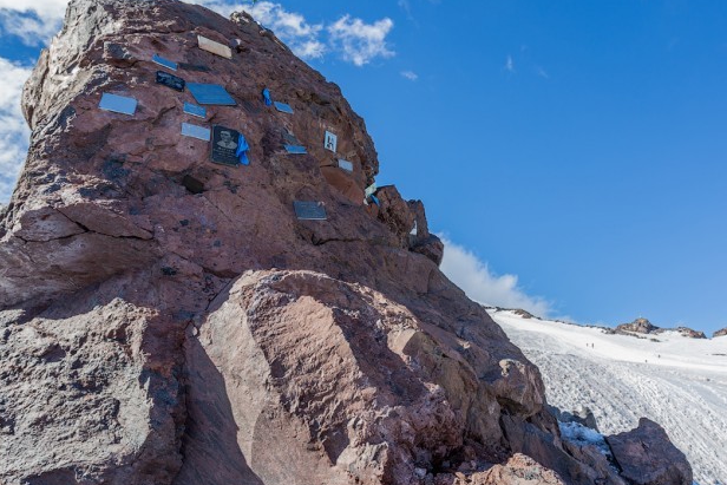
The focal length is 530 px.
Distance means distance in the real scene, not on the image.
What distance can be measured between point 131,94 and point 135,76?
390 millimetres

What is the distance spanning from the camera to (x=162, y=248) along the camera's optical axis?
592 cm

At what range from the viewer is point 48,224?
5677mm

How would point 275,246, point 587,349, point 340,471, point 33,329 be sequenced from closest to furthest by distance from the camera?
point 340,471 < point 33,329 < point 275,246 < point 587,349

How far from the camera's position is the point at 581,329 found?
39798 millimetres

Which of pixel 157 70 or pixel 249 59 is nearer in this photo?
pixel 157 70

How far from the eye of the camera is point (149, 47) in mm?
7733

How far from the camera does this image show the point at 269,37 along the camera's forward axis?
10444 millimetres

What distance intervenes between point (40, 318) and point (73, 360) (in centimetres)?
78

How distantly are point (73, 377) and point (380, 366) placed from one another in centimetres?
282

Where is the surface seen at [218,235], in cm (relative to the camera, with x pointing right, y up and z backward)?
(-169, 8, -628)

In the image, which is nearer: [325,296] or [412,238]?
[325,296]

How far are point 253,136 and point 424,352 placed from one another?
4.19 m

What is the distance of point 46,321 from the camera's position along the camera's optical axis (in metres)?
5.38

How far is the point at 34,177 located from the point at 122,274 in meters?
1.58

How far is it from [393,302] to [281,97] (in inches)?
179

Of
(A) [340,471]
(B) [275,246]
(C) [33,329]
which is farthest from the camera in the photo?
(B) [275,246]

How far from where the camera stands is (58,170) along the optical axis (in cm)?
619

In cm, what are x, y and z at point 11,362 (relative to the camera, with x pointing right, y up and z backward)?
(-335, -115, -508)

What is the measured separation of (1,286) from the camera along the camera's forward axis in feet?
18.3

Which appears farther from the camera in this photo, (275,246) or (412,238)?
(412,238)

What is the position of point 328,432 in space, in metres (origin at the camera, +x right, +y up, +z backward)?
(-0.29, -1.59, -4.38)

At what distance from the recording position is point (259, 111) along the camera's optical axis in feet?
26.9
